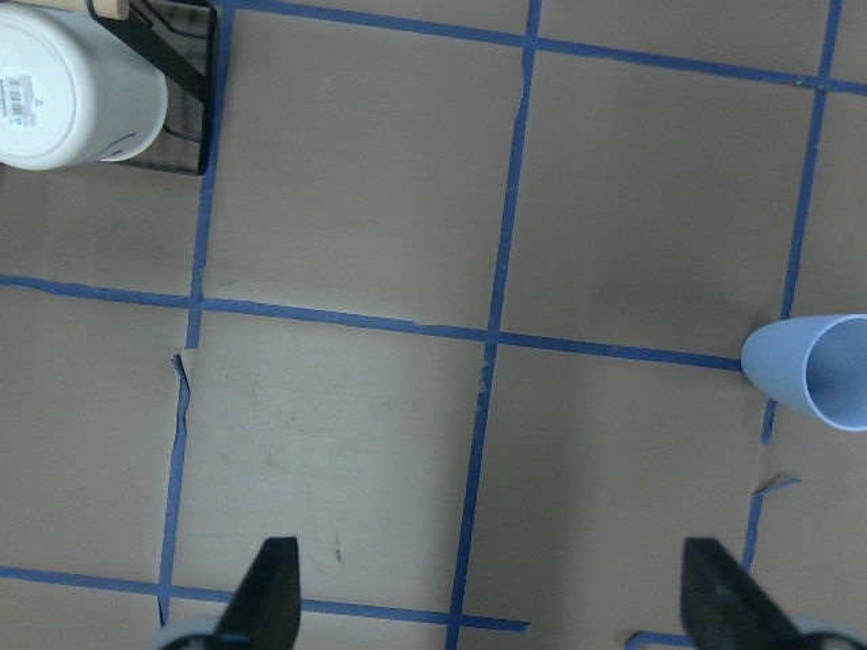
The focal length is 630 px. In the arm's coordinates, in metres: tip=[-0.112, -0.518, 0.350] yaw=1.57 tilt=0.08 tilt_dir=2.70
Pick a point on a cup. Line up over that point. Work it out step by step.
Cup: pixel (822, 386)
Spot straight below the gripper: (438, 383)
Error right in the image ≈ 0.293 m
Error up in the image ≈ -0.001 m
Image right, in the arm's axes = (cos(yaw), sin(yaw)) = (cos(1.57), sin(1.57)) = (0.001, 1.000)
Image up, in the arm's axes = (-sin(yaw), cos(yaw)) = (-1.000, 0.001)
Move = error right * image right + error up * image up = 0.293 * (0.001, 1.000) + (-0.001) * (-1.000, 0.001) = (0.001, 0.293) m
New position = tip + move = (-0.112, -0.518) + (0.001, 0.293) = (-0.111, -0.225) m
Length of the move = sqrt(0.001^2 + 0.293^2) = 0.293 m
Lined up already (within 0.02 m)? 0.293 >= 0.02, so no
